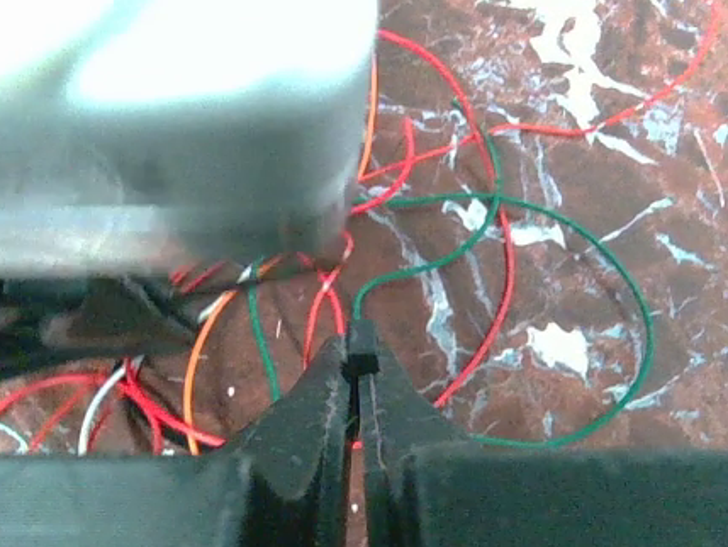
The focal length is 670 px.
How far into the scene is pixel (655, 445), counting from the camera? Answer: 20.0 cm
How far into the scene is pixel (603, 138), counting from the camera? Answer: 23.5 cm
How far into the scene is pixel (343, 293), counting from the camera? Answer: 20.8 cm
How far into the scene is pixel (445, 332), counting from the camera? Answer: 20.6 cm
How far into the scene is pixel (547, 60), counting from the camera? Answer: 24.5 cm
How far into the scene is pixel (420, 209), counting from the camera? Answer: 22.0 cm
